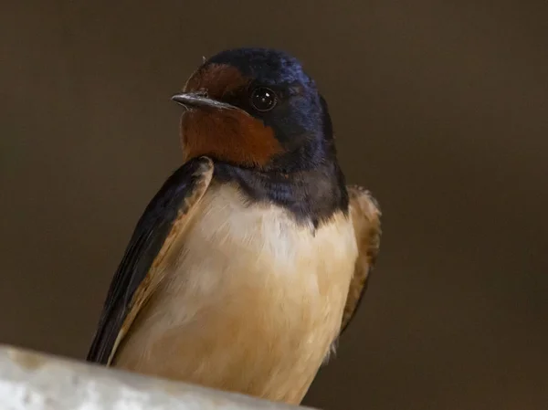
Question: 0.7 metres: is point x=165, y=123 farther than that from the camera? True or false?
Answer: False.

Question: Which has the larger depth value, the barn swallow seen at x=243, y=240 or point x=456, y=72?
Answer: Point x=456, y=72 is the farther one.

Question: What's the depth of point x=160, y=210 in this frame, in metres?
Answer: I'd estimate 0.226 metres.

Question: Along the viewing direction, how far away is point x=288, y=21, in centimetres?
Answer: The camera is 30.3 centimetres from point x=288, y=21.

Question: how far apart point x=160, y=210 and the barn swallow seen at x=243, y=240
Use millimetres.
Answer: Roughly 18 millimetres in a straight line.

